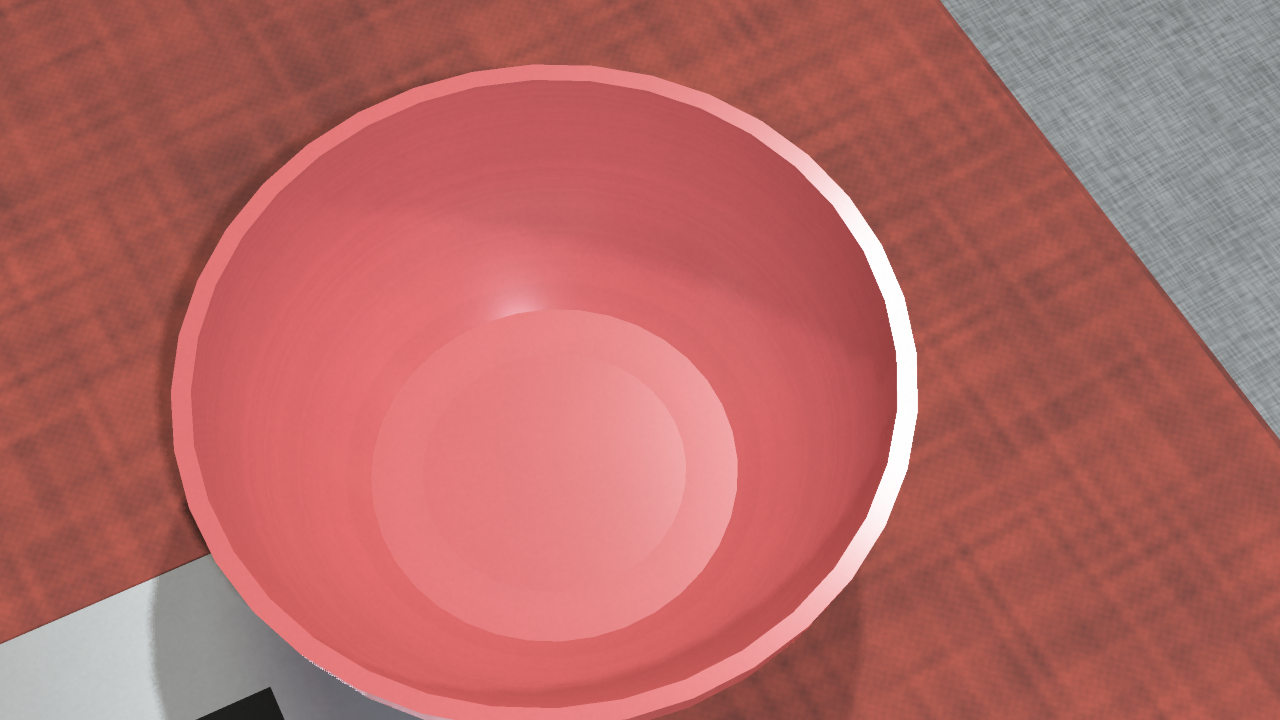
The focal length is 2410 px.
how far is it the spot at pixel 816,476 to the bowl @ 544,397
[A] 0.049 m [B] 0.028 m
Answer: [A]
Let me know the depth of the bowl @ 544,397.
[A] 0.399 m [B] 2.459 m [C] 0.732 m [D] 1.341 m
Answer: [A]
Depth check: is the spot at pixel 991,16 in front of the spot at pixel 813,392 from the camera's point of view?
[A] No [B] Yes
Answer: [A]
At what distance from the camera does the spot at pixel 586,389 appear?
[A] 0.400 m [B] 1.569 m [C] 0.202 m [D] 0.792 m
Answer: [A]
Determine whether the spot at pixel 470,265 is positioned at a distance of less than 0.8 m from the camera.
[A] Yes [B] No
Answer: [A]
